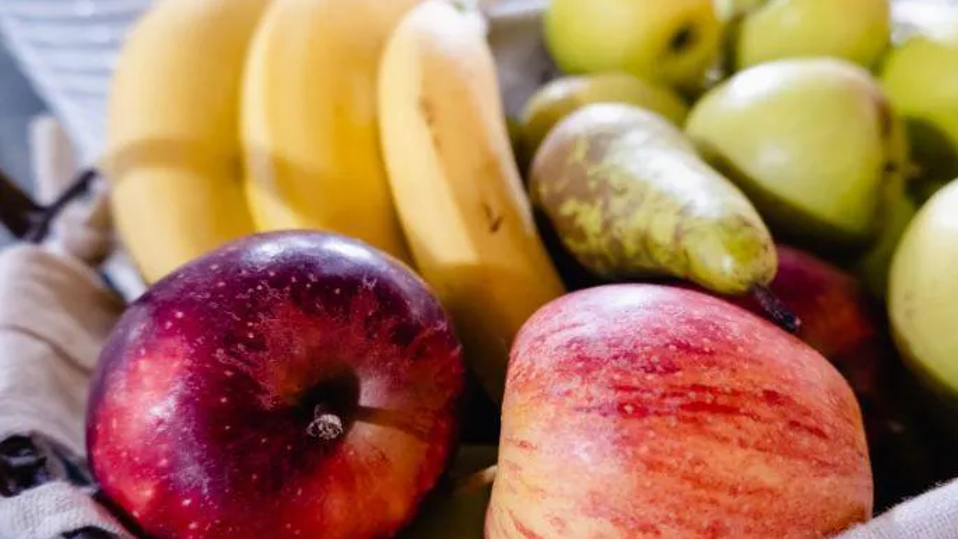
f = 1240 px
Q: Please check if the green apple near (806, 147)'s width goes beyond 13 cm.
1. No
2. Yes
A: 1. No
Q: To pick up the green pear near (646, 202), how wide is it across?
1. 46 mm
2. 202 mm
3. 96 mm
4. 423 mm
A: 1. 46 mm
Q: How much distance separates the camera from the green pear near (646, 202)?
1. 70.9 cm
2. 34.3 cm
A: 2. 34.3 cm
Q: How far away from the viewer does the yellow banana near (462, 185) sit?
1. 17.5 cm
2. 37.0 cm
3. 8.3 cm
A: 2. 37.0 cm
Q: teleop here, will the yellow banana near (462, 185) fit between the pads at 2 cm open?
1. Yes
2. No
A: 2. No
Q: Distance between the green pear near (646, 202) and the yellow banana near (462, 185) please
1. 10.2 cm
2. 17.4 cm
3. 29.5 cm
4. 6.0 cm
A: 4. 6.0 cm
